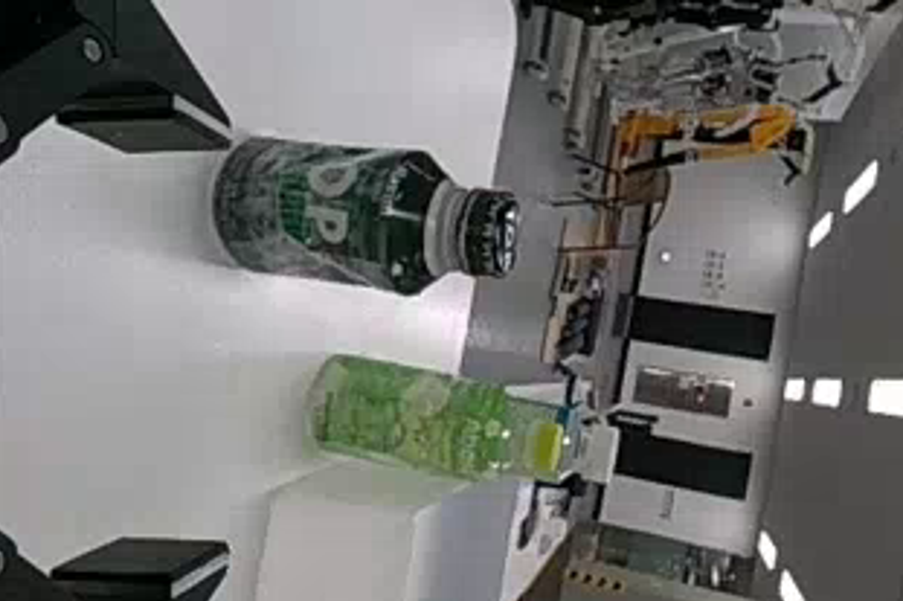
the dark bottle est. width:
5.6 cm.
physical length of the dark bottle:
13.1 cm.
